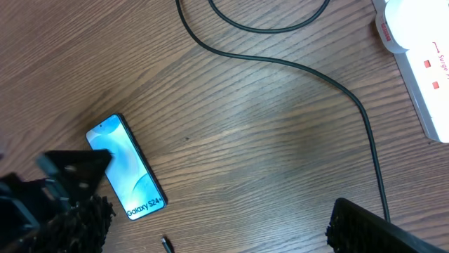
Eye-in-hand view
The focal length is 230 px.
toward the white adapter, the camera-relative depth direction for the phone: closer
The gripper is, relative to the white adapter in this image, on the left.
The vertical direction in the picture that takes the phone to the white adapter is up.
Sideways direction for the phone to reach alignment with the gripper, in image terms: right.
